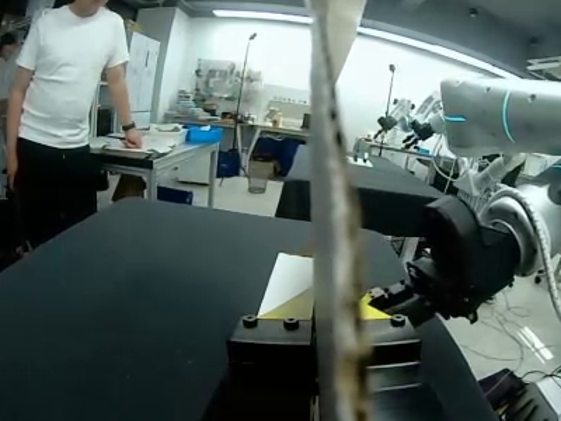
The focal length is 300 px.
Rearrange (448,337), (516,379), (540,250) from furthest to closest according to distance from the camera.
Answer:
1. (516,379)
2. (448,337)
3. (540,250)

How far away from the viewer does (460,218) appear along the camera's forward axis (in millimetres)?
232

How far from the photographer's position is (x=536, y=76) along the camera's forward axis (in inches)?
128.38

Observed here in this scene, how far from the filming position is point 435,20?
3431mm

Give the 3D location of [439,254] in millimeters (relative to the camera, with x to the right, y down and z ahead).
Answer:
(154, 46, 258)

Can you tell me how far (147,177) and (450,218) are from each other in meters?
1.271

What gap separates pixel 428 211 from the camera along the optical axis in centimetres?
25.6

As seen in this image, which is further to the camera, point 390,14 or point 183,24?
point 183,24

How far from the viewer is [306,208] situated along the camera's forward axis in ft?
3.776

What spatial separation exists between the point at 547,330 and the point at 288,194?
187.3cm

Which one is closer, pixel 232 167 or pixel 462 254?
pixel 462 254

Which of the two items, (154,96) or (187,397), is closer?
(187,397)

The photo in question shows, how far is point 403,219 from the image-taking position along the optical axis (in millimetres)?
1153

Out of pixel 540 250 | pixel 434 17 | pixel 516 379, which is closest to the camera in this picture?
pixel 540 250

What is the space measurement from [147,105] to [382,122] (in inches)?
132.81

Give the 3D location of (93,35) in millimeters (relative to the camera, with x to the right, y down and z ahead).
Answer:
(-806, -676, 873)

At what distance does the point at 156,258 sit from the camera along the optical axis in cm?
48.1

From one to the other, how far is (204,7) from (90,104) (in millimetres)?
3879

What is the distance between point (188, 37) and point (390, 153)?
12.491 feet

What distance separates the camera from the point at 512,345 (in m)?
1.149

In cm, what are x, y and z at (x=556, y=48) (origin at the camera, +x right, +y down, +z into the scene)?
(436.2, -258.2, 260.9)

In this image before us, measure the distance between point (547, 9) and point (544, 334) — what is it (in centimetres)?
416.0

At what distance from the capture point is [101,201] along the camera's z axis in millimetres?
2606
